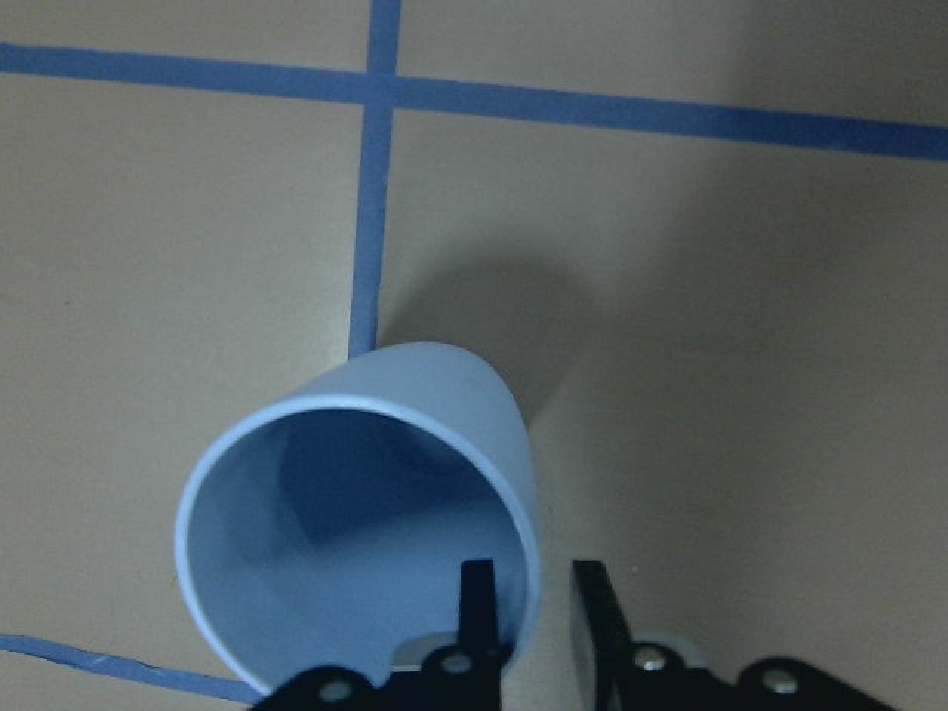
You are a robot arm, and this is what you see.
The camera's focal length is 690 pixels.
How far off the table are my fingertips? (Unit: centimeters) I'd estimate 8.8 centimetres.
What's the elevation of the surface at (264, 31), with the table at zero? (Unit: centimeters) It's 0.0 centimetres up.
